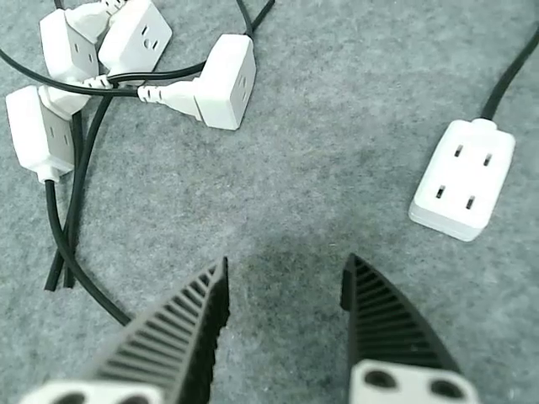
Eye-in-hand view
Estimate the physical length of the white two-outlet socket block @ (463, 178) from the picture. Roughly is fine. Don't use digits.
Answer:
Six centimetres.
